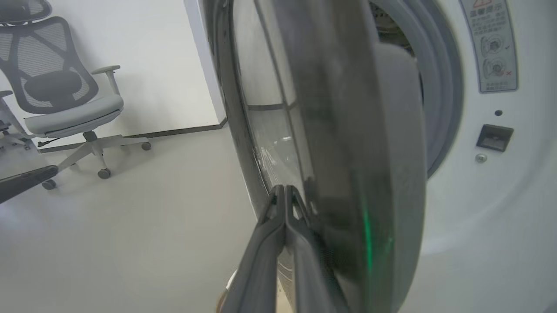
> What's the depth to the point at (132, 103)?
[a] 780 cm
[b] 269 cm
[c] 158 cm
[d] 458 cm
c
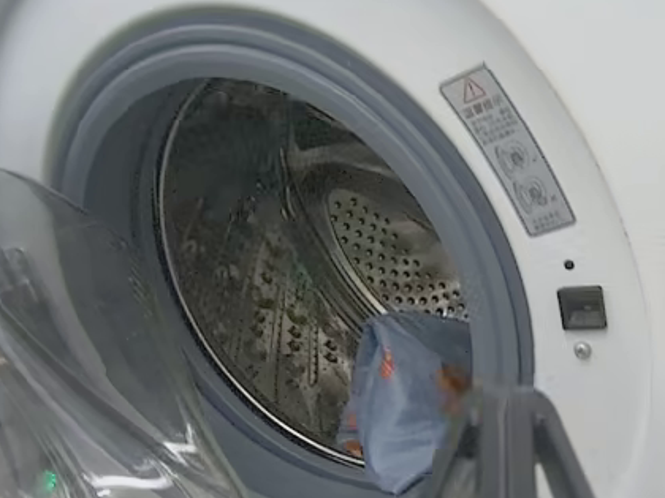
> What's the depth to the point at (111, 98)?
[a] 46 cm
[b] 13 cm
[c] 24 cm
a
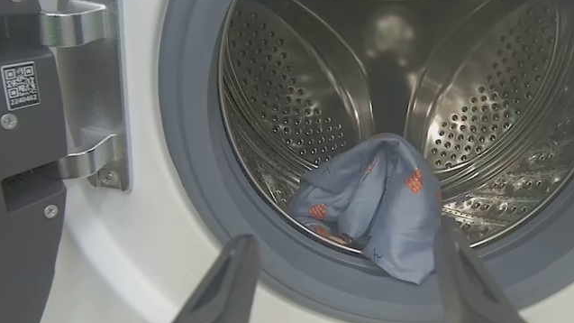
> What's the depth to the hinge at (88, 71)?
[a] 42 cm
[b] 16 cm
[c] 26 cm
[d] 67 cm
c
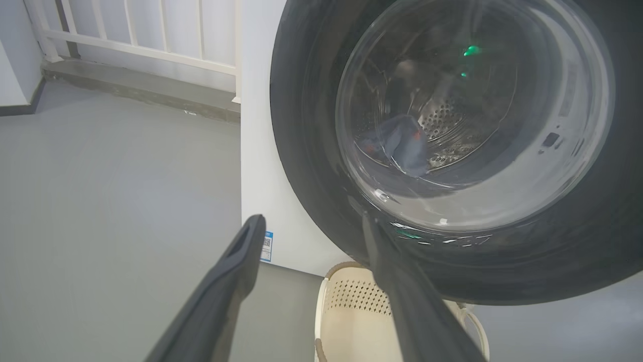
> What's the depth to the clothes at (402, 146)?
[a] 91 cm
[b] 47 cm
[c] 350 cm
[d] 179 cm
b
